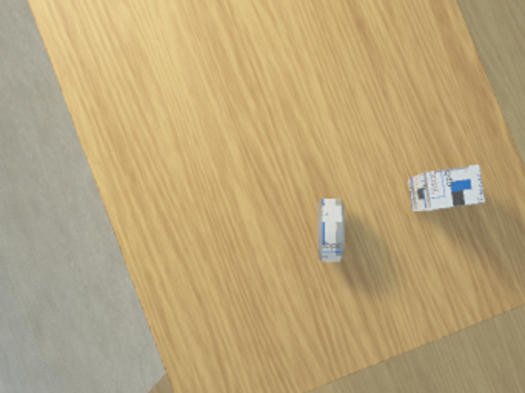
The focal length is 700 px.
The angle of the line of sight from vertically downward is 4 degrees.
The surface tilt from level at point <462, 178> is 0 degrees.
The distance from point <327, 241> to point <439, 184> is 0.168 m.
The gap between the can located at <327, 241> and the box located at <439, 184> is 0.098 m.
